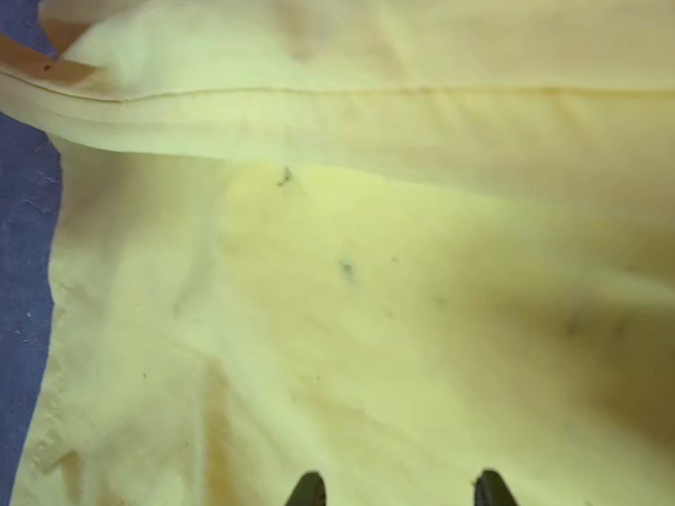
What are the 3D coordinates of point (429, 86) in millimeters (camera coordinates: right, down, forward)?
(21, -36, 109)

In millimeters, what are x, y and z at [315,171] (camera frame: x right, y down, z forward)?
(-6, -23, 147)

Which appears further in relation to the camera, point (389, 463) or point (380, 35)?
point (389, 463)

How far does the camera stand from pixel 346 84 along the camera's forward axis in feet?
0.402

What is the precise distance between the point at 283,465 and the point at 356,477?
3.4 cm

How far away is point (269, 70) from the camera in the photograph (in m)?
0.140

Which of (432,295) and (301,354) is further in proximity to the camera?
(301,354)

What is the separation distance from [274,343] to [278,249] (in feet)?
0.094

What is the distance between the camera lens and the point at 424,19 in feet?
0.351

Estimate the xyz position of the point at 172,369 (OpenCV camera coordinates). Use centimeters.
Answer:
(-6.9, 4.6, 22.5)

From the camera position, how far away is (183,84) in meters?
0.168

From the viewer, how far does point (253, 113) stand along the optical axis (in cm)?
14.7

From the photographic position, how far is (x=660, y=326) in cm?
9.7

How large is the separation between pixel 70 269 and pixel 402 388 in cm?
23.3

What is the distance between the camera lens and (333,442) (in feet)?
0.498

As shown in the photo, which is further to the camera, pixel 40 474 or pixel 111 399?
pixel 40 474

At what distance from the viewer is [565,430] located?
0.111 metres

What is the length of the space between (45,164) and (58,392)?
0.154m

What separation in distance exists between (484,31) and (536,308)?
0.060 m

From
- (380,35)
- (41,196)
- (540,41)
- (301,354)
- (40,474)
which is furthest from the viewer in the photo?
(41,196)

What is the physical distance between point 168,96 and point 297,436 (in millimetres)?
115

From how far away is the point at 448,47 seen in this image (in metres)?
0.104

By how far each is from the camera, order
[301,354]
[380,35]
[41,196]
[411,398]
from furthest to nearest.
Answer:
[41,196] → [301,354] → [411,398] → [380,35]
